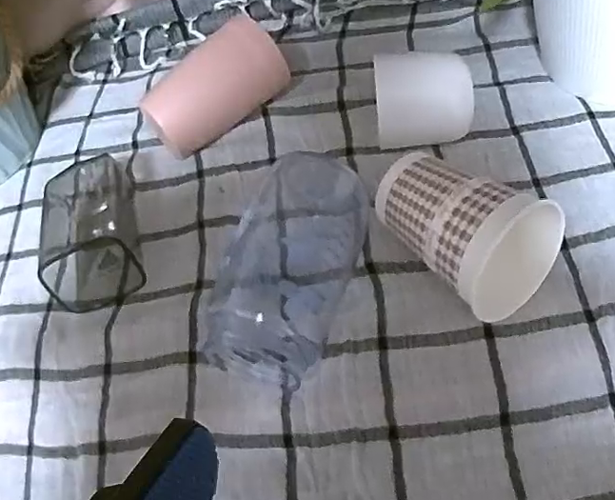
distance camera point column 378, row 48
489 millimeters

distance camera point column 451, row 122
377 millimeters

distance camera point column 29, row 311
405 millimeters

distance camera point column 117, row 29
547 millimeters

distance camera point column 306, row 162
326 millimeters

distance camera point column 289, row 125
454 millimeters

